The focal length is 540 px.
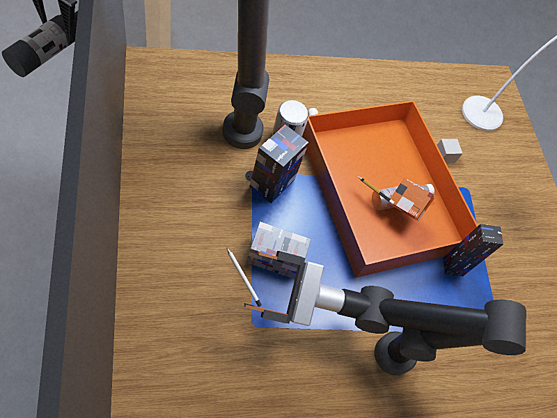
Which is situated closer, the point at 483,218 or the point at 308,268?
the point at 308,268

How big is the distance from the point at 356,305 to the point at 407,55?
2067 mm

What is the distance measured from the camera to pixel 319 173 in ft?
4.243

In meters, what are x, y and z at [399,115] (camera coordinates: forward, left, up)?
(1.431, -0.322, 0.248)

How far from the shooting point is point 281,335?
3.657 feet

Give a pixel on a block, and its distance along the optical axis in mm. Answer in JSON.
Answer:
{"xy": [450, 150], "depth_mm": 1374}

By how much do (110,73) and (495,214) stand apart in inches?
38.06

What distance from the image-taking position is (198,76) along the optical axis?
140.5cm

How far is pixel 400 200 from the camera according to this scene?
4.060ft

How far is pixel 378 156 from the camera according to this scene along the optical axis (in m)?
1.379

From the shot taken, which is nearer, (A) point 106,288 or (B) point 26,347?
(A) point 106,288

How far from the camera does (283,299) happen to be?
115.3cm

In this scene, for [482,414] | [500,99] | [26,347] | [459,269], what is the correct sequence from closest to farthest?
[482,414] → [459,269] → [500,99] → [26,347]

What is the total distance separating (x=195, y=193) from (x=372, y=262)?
42.8 centimetres

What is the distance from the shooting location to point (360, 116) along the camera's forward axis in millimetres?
1378

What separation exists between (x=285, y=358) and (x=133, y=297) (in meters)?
0.333

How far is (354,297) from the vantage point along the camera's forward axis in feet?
3.290

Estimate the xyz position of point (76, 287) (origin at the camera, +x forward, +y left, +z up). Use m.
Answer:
(0.628, 0.235, -0.091)

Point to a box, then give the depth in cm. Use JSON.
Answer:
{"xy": [473, 249], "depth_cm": 113.3}
